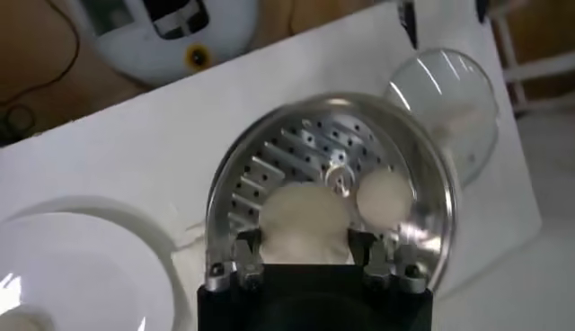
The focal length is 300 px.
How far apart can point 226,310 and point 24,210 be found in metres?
0.47

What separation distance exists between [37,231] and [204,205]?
0.756 feet

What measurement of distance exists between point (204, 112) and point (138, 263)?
0.843ft

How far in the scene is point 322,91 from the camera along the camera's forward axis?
531 millimetres

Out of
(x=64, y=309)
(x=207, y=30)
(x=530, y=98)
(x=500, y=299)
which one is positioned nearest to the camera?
(x=64, y=309)

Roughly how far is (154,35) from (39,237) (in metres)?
0.70

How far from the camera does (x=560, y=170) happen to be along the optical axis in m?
0.86

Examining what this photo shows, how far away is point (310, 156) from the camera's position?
1.225 ft

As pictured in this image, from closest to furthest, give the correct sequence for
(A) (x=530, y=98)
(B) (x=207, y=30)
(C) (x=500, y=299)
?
(C) (x=500, y=299)
(B) (x=207, y=30)
(A) (x=530, y=98)

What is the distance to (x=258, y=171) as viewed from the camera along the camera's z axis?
14.07 inches

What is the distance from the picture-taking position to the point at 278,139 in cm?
36.1

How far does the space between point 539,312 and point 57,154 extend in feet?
2.74

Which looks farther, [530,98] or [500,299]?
[530,98]

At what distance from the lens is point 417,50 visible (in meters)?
0.57

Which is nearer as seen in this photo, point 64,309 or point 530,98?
point 64,309

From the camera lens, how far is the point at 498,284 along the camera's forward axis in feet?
1.99

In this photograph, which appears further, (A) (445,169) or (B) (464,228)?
(B) (464,228)

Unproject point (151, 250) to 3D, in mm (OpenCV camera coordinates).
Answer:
(-215, 129, 450)

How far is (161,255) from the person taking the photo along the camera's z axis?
0.48 meters

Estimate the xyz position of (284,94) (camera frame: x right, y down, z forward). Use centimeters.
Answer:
(-1.1, -12.5, 51.4)

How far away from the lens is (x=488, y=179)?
628 mm

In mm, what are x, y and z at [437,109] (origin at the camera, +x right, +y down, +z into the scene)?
(293, -115, 586)

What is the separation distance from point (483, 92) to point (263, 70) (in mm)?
459
